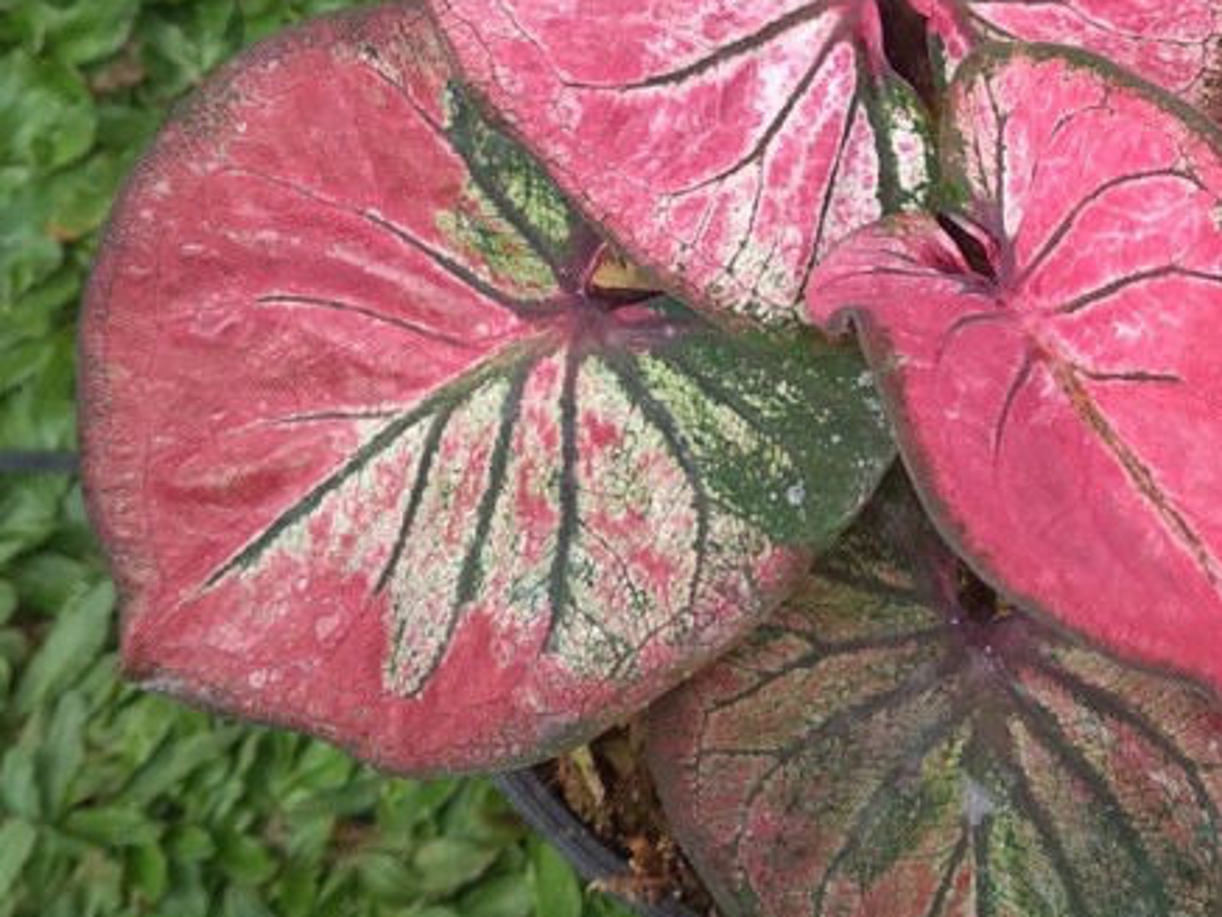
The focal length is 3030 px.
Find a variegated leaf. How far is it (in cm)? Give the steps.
Location: (429, 426)
Edges: (116, 213), (736, 633)
Size in pixels = sqrt((736 - 116)^2 + (633 - 213)^2) = 749 px
Real size ≈ 10.1 cm
Distance from the camera = focal length * real size / size in pixels = 3030 * 10.1 / 749 = 40.9 cm
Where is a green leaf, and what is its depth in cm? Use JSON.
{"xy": [968, 848], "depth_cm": 42.5}
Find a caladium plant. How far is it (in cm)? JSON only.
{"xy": [879, 199], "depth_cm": 38.5}
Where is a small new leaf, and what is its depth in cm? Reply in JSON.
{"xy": [1128, 390], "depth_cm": 35.0}
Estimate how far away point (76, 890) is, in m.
0.629
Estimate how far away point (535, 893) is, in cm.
62.5
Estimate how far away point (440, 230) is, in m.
0.423
